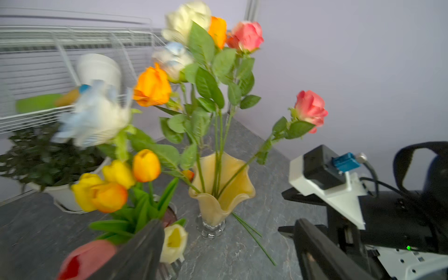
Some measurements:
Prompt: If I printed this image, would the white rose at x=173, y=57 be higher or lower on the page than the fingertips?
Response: higher

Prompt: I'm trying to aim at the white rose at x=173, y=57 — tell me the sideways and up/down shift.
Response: left: 9cm, then up: 8cm

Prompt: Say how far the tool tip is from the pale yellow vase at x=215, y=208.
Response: 23cm

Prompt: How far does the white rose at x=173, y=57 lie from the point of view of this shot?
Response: 26cm

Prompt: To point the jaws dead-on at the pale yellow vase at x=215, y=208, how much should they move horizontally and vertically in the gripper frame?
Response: left: 2cm, then down: 17cm

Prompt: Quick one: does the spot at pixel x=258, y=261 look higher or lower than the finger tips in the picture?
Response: lower

